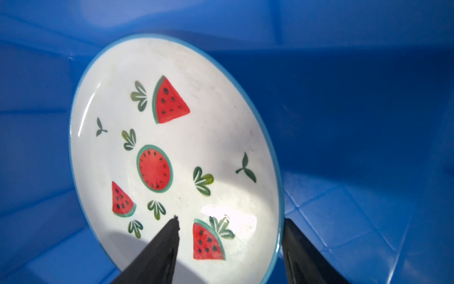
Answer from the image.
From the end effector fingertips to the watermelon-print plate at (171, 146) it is 7 cm.
